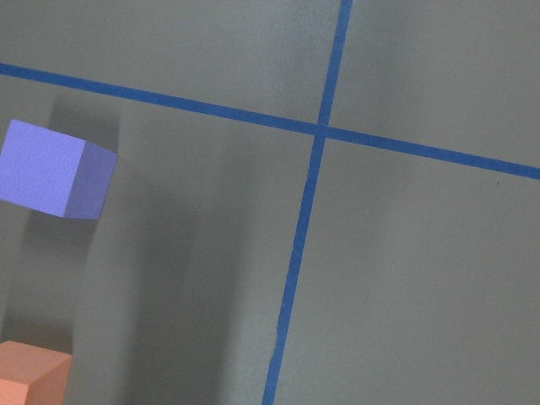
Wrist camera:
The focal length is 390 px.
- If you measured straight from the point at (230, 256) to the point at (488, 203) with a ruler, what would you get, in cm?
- 23.5 centimeters
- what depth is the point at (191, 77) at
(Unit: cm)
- 35.5 centimeters
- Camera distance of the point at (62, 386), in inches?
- 13.2 inches
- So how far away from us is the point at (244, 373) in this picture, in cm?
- 34.3 centimeters
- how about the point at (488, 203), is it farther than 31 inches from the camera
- nope
